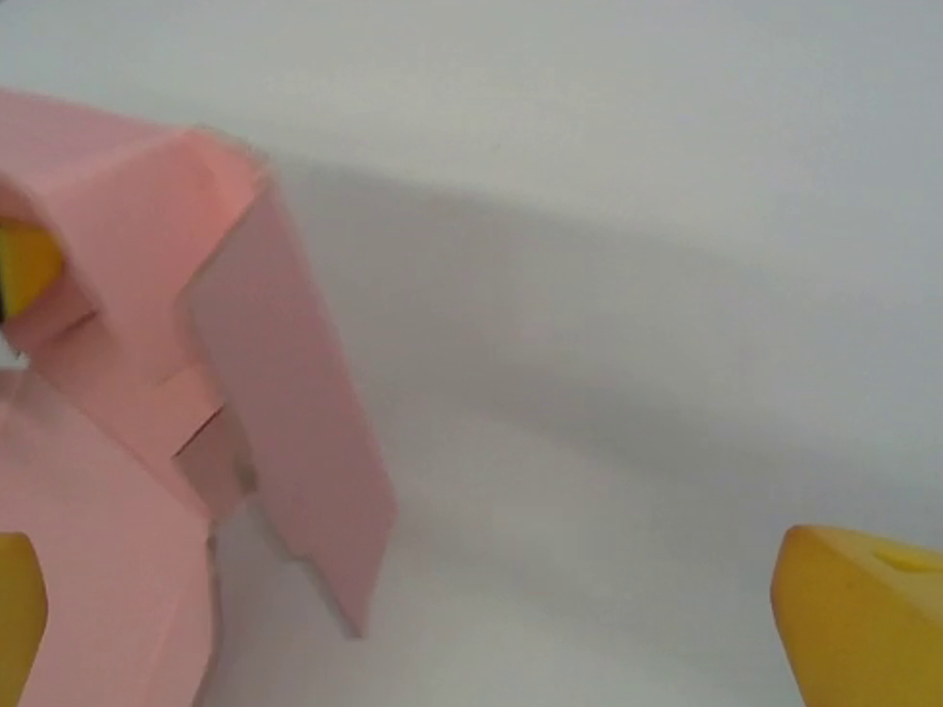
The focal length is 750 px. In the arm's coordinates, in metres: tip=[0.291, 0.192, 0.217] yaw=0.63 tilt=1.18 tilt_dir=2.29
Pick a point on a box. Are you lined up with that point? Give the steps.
Box: pixel (114, 226)
Going straight down, the gripper lands: below the image
Gap right in the image: about -0.070 m
Gap up in the image: about 0.084 m
Image right, in the arm's axes = (cos(yaw), sin(yaw)) = (cos(0.63), sin(0.63)) = (0.808, 0.589)
Image up, in the arm's axes = (-sin(yaw), cos(yaw)) = (-0.589, 0.808)
Move = gap right * image right + gap up * image up = -0.070 * (0.808, 0.589) + 0.084 * (-0.589, 0.808) = (-0.106, 0.027) m
New position = tip + move = (0.291, 0.192) + (-0.106, 0.027) = (0.185, 0.219) m
Length of the move = sqrt((-0.106)^2 + 0.027^2) = 0.109 m
Lined up (within 0.02 m)? 0.109 >= 0.02, so no
